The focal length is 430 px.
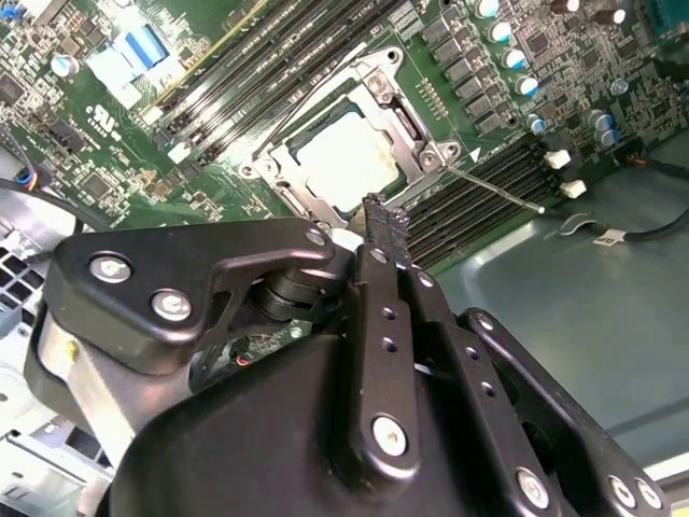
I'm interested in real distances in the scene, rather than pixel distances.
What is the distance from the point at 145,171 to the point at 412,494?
22.1cm

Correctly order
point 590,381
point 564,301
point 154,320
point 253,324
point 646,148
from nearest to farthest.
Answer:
point 154,320, point 253,324, point 590,381, point 564,301, point 646,148

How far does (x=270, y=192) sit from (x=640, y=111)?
19.4 cm

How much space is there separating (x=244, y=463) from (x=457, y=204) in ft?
0.665

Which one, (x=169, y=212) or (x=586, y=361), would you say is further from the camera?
(x=169, y=212)

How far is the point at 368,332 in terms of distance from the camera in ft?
0.271

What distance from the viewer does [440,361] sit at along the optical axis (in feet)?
0.303

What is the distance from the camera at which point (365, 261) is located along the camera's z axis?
0.113 m

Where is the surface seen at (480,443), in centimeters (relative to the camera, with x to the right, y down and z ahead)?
(2.3, 3.1, 7.1)

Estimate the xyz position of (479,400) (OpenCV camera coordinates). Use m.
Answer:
(0.025, 0.026, 0.078)

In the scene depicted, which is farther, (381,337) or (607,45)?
(607,45)

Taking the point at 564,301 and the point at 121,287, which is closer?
the point at 121,287

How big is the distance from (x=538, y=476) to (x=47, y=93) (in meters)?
0.256

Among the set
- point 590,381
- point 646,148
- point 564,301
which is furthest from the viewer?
point 646,148

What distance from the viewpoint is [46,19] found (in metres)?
0.191

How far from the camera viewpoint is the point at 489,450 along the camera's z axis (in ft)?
0.224

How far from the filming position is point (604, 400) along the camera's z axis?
0.499 ft

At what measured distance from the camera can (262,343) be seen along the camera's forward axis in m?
0.291

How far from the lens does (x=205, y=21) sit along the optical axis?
194 millimetres

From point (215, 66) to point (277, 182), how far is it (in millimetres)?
63

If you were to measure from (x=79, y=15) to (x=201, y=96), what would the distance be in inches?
2.46

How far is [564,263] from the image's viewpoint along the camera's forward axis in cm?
21.2

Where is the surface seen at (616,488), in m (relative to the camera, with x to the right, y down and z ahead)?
(0.050, 0.043, 0.077)
